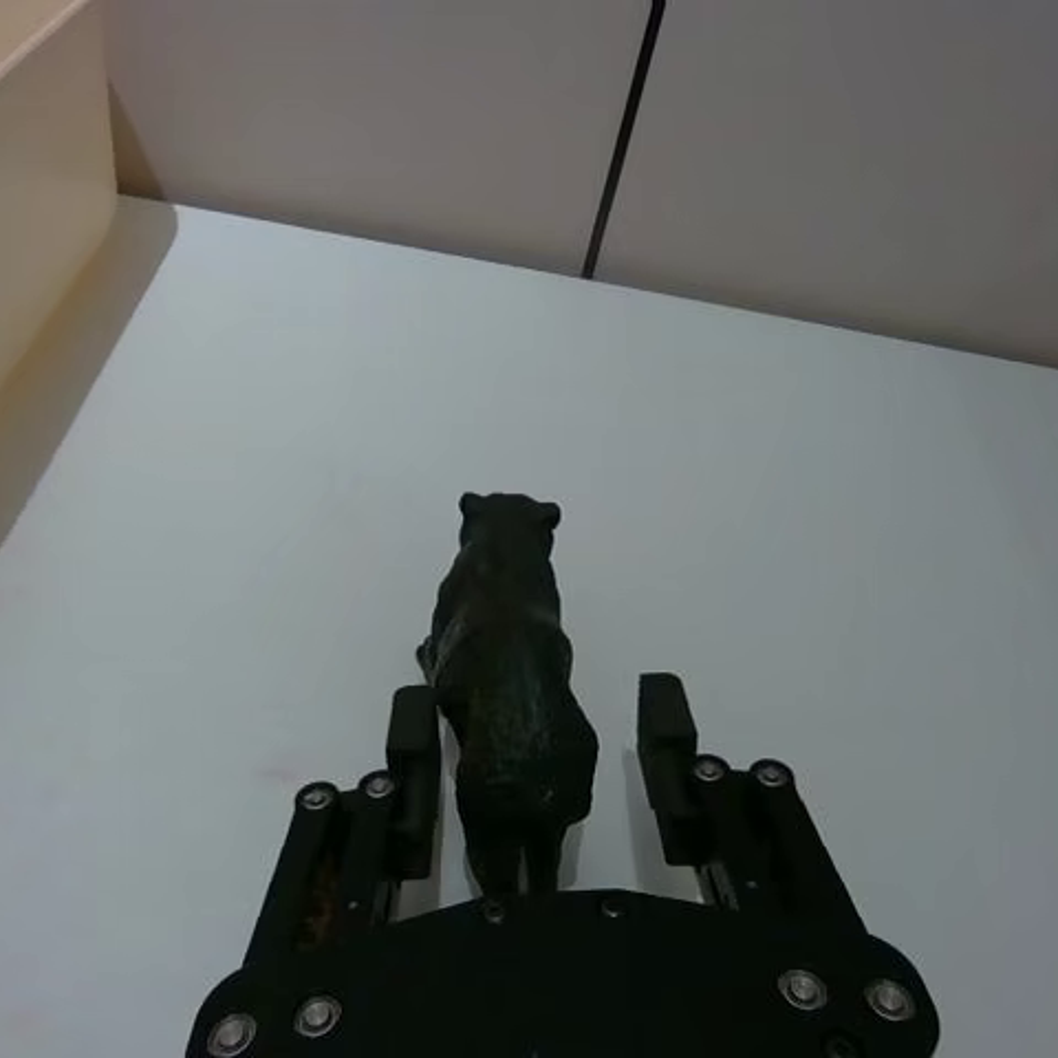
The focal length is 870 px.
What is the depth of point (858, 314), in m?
0.34
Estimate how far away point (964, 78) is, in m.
0.27
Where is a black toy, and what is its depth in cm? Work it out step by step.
Location: (510, 640)
Edges: (434, 705), (571, 683)
Size in the image = sqrt((571 - 434)^2 + (705 - 683)^2) = 139 px
True size ≈ 2.6 cm
Distance from the camera = focal length * true size / size in the image = 870 * 2.6 / 139 = 16.3 cm
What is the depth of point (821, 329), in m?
0.33
